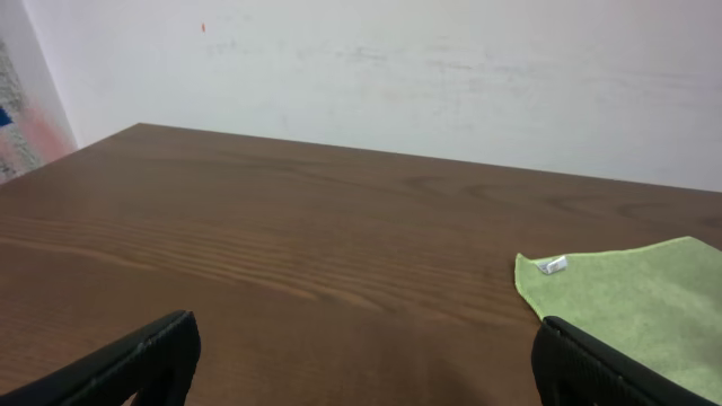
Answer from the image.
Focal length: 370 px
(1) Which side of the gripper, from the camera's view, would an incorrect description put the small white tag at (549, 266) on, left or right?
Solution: Left.
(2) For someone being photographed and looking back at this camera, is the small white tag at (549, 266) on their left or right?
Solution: Left.
